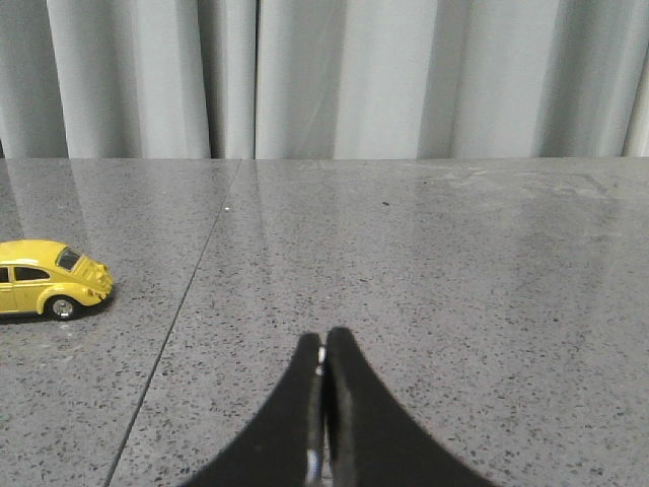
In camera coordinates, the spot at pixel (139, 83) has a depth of 65.1 cm.
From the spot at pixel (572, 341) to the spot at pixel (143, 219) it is 36.6 cm.
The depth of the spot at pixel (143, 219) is 46.8 cm.
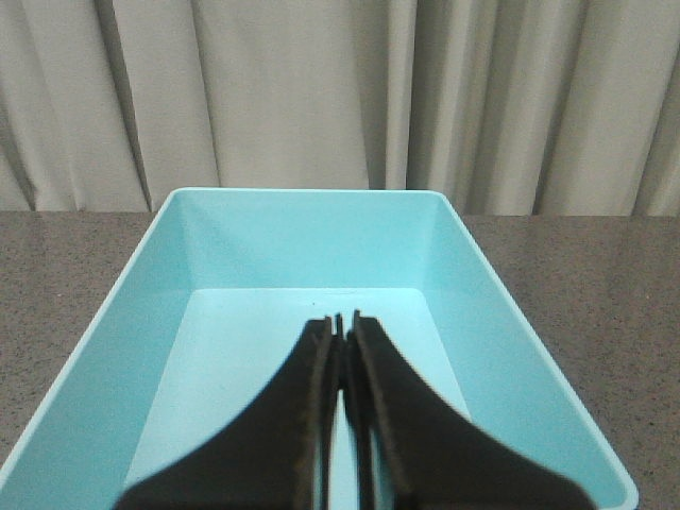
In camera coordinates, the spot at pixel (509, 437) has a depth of 30.3 cm.
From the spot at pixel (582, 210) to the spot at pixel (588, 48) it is 20.8 cm.
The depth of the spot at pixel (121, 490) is 30.3 cm.
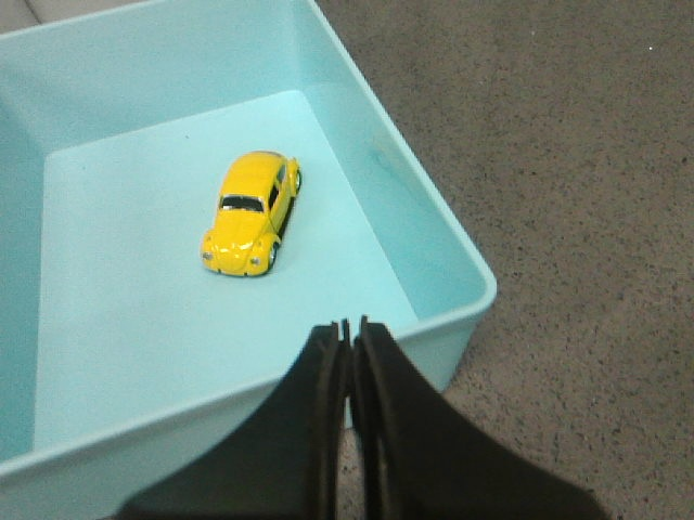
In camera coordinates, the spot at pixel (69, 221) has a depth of 38.9 cm.
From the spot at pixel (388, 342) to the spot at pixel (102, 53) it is 37.5 cm.
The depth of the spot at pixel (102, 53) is 39.3 cm.
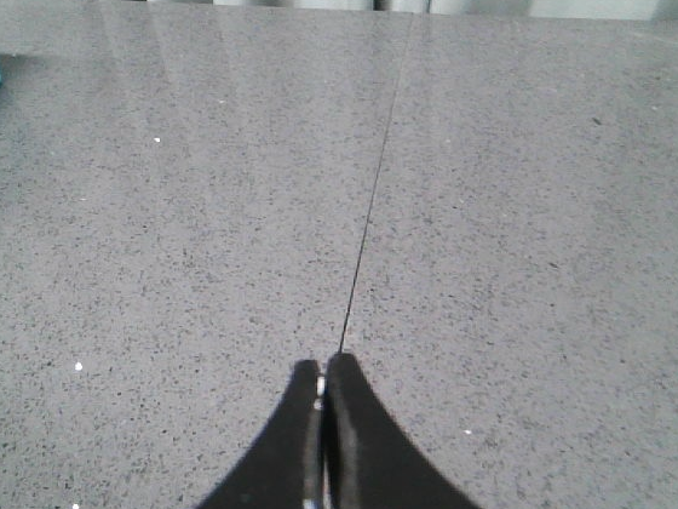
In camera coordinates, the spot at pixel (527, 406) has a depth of 32.0 cm.
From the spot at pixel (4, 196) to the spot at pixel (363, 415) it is 45.1 cm.
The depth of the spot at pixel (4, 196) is 45.2 cm.
